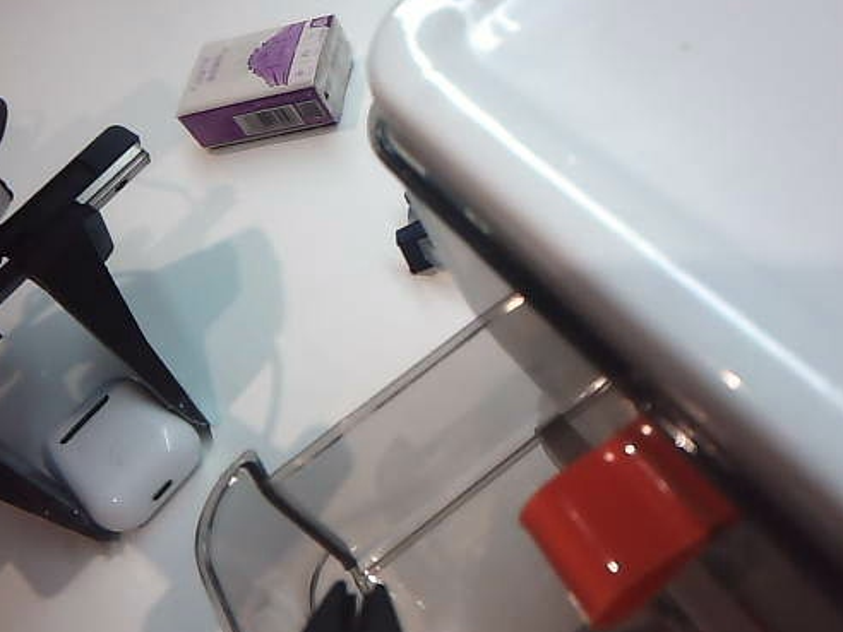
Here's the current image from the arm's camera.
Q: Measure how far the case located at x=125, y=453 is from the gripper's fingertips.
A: 0.195 m.
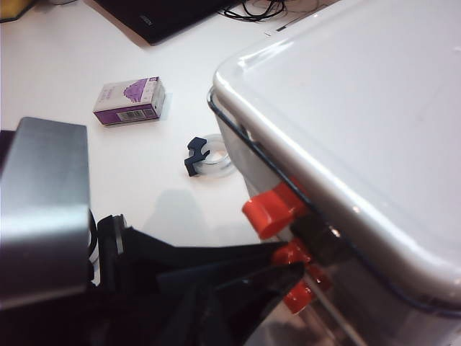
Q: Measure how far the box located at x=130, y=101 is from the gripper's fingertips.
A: 0.333 m.
